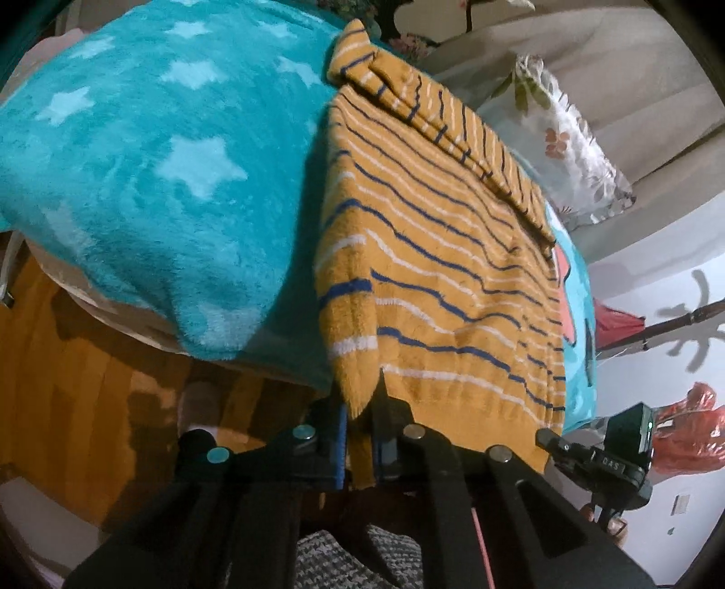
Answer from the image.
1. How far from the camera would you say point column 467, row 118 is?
31.7 cm.
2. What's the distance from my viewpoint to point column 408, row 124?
25.0 cm.
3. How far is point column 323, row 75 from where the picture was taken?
21.8 cm.
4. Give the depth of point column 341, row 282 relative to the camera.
11.4 cm.
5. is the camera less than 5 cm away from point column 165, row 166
No.
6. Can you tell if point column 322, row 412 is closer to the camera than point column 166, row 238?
Yes.
